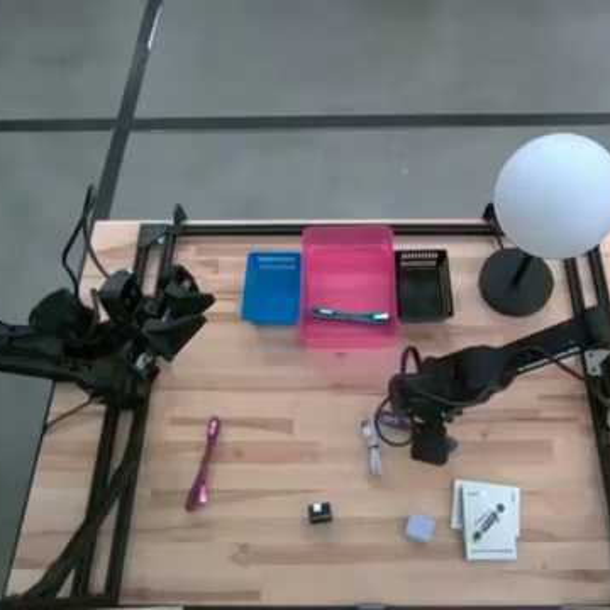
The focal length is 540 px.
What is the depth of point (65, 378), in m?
0.89
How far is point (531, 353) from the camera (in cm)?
72.6
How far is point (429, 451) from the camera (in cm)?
88.5
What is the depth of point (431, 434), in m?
0.91
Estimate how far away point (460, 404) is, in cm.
78.8
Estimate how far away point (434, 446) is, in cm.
89.1
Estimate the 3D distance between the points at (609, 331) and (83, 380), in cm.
80.0
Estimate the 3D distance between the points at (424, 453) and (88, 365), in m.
0.53
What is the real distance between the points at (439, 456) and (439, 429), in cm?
5.2
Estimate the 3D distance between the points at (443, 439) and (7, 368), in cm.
71.0
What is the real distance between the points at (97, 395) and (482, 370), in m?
0.64
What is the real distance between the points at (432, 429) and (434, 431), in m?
0.004
